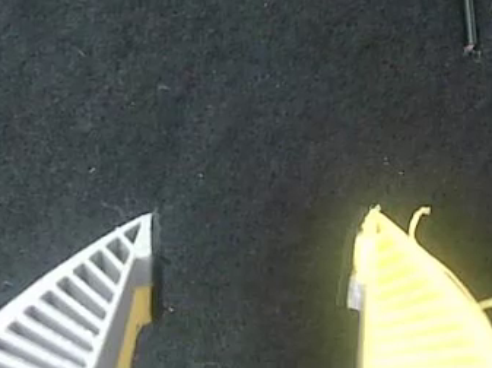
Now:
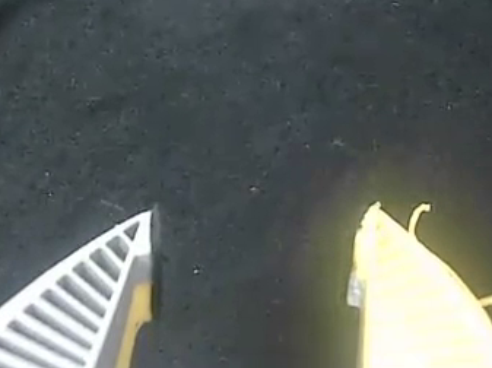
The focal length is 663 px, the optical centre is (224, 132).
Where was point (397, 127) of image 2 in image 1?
[220, 46]
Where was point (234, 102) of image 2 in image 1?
[44, 89]
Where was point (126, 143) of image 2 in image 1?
out of view
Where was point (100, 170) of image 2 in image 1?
out of view
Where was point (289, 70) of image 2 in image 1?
[90, 33]
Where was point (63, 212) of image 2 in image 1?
out of view
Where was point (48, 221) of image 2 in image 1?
out of view
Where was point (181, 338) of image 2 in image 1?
hidden
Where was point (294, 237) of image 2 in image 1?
[150, 200]
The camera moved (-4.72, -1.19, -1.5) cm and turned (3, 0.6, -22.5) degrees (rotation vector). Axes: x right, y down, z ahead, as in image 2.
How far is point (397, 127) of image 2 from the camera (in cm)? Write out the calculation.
Match in image 1: (220, 46)
Lens distortion: small
Without the rotation = (220, 46) rotated by (-3, -0.6, 22.5) degrees = (240, 84)
Parallax in x = 240 - 397 = -157 px
Pixels from centre = 240 - 224 = 16 px
Depth = (focal length * move right - pixels from centre * move ahead) / parallax = (663 * (-4.72) - 16 * (-1.5)) / (-157) = (-3129.36 - (-24)) / (-157) = -3105.36 / (-157) = 19.8 cm
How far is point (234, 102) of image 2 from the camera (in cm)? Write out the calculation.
Match in image 1: (44, 89)
Lens distortion: small
Without the rotation = (44, 89) rotated by (-3, -0.6, 22.5) degrees = (61, 56)
Parallax in x = 61 - 234 = -173 px
Pixels from centre = 61 - 224 = -163 px
Depth = (focal length * move right - pixels from centre * move ahead) / parallax = (663 * (-4.72) - (-163) * (-1.5)) / (-173) = (-3129.36 - 244.5) / (-173) = -3373.86 / (-173) = 19.5 cm
